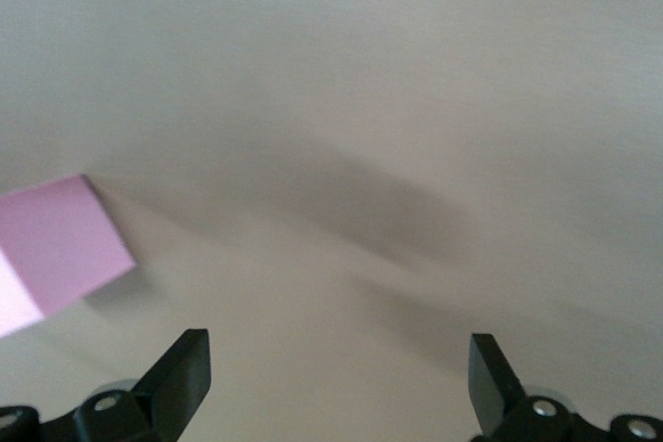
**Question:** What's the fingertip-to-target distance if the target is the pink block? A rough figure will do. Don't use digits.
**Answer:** seventeen centimetres

